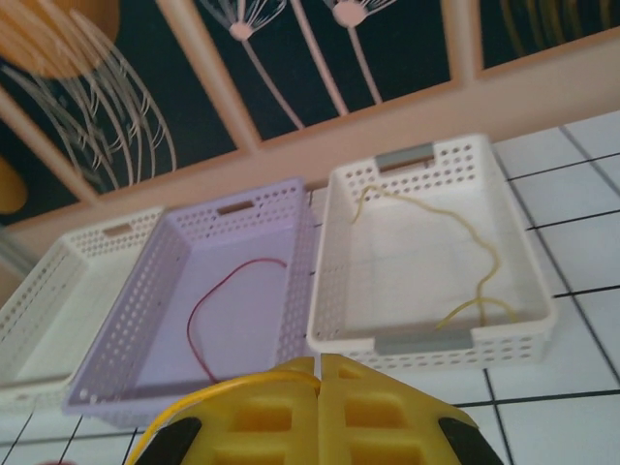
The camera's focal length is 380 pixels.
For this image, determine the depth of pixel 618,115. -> 0.542 m
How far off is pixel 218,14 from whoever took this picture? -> 0.512 m
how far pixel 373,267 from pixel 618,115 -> 0.419 m
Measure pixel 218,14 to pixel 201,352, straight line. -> 0.452 m
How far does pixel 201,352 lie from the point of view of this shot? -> 0.500 m
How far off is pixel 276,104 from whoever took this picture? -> 0.592 m
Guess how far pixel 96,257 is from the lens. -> 0.763 m
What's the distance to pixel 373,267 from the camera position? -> 0.499 m
